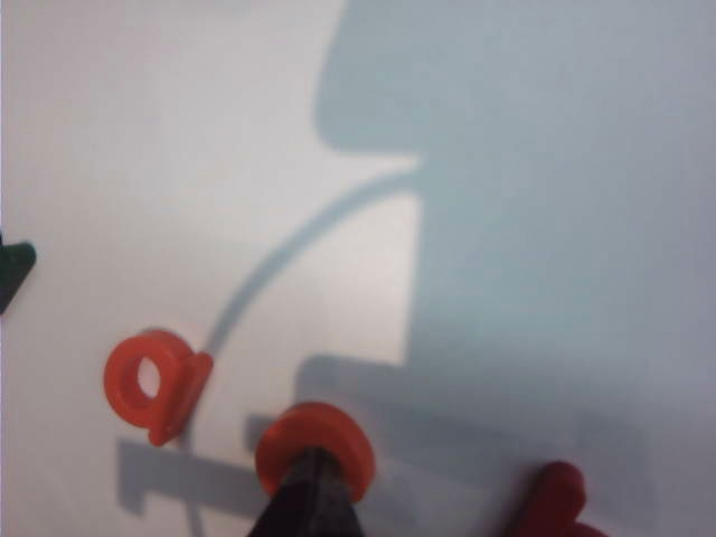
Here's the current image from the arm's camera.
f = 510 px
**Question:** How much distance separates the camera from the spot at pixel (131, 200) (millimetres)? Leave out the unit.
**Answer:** 108

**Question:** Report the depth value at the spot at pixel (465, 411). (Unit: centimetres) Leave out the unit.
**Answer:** 9.3

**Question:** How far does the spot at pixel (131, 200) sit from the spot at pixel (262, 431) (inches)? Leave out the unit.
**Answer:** 2.2

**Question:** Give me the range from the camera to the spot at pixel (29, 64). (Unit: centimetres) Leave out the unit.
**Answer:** 11.0

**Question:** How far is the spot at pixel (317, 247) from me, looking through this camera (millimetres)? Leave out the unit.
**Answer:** 97

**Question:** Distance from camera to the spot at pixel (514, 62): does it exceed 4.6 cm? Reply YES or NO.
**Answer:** YES.

